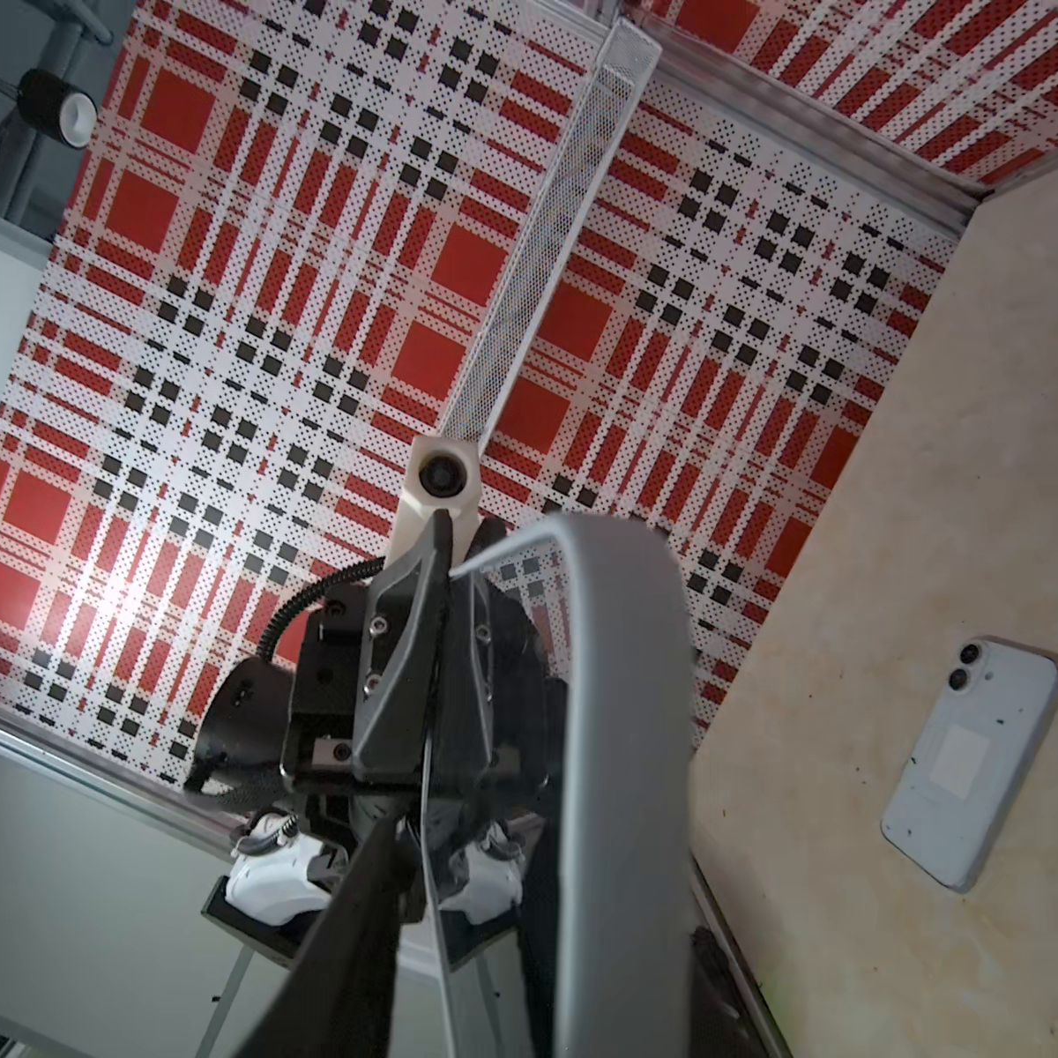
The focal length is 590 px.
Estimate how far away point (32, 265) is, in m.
0.734
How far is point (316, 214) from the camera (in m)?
0.698
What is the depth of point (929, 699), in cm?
43.7
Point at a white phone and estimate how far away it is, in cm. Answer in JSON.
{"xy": [990, 718], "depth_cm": 38.1}
